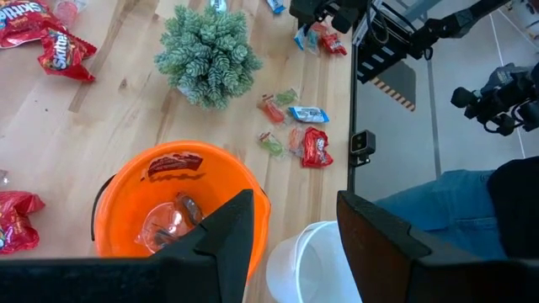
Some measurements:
Centering the claw on the candy at column 68, row 50 means moving it 28.1 centimeters left and 6.3 centimeters up.
Only counting the approach direction, the candy at column 68, row 50 is forward of the fingertip plane by 28.6 centimeters.
The orange bucket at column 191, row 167 is located 25.1 centimeters from the end effector's fingertips.
